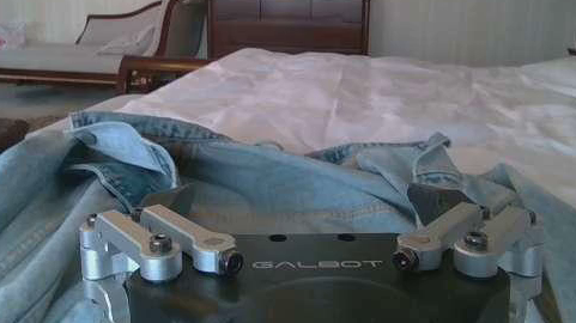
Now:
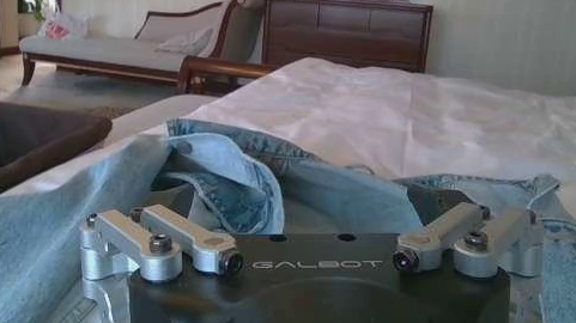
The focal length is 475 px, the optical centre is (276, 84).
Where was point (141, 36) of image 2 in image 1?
[83, 40]
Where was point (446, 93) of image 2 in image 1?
[376, 72]
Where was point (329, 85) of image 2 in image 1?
[263, 72]
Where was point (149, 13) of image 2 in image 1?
[88, 17]
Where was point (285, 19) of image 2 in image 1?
[227, 13]
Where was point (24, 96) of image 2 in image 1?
out of view
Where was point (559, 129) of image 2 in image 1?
[479, 96]
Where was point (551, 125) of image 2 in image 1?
[472, 93]
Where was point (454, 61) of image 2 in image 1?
[396, 43]
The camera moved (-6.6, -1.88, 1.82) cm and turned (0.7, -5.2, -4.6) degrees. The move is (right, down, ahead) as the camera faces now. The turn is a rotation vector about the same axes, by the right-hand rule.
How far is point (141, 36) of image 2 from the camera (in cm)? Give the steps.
Same point in image 1: (83, 40)
Lens distortion: small
Without the rotation = (83, 40) rotated by (-0.7, 5.2, 4.6) degrees = (135, 34)
Shift in x = 135 − 141 = -6 px, too small to triangulate
Estimated depth ≈ 406.7 cm
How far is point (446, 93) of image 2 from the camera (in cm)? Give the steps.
Same point in image 1: (376, 72)
Lens distortion: small
Without the rotation = (376, 72) rotated by (-0.7, 5.2, 4.6) degrees = (422, 88)
Shift in x = 422 − 446 = -24 px
Pixels from centre = 422 − 276 = 146 px
Depth = (focal length × move right − pixels from centre × move ahead) ÷ shift = (475 × (-6.6) − 146 × 1.82) ÷ (-24) = (-3135 − 265.72) ÷ (-24) = -3400.72 ÷ (-24) = 141.7 cm
